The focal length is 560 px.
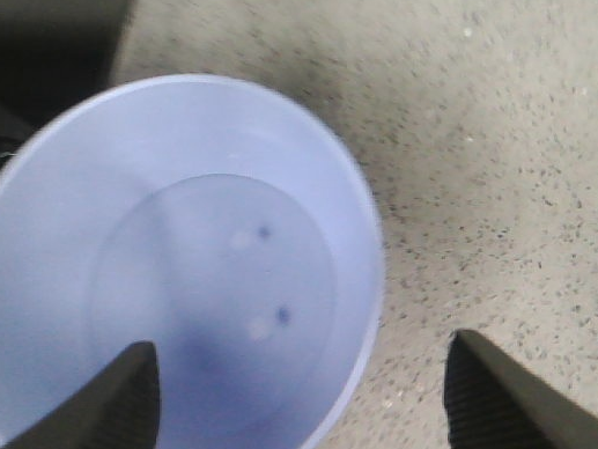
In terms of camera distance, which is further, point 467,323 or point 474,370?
point 467,323

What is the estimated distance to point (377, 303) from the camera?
0.588 feet

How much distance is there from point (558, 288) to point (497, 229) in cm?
3.5

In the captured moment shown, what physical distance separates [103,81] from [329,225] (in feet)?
0.517

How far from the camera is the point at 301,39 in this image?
11.50 inches

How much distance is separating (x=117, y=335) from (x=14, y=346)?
4.4 cm

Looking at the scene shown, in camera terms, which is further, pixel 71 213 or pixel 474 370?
pixel 71 213

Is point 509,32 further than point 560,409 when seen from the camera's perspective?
Yes

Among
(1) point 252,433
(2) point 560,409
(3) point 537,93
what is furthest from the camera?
(3) point 537,93

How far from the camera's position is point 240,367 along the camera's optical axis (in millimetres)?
240

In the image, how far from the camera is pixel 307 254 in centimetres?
23.6

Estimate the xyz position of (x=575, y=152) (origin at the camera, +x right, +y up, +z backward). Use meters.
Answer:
(0.125, 0.033, -0.256)

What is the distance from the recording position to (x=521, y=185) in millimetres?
255

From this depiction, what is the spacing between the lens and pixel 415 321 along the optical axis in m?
0.245

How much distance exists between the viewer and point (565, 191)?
0.826ft

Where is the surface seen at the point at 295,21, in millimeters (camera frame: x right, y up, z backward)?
(-2, 106, -296)

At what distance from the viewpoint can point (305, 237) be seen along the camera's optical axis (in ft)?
0.769

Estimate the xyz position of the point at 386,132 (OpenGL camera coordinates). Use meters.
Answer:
(0.042, 0.044, -0.271)

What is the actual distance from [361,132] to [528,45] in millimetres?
91

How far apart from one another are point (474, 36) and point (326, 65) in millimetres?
74

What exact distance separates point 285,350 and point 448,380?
132 millimetres

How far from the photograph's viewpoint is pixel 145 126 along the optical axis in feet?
0.754

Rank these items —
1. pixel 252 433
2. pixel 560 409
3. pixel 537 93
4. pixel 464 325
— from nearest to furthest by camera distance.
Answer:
pixel 560 409 → pixel 252 433 → pixel 464 325 → pixel 537 93
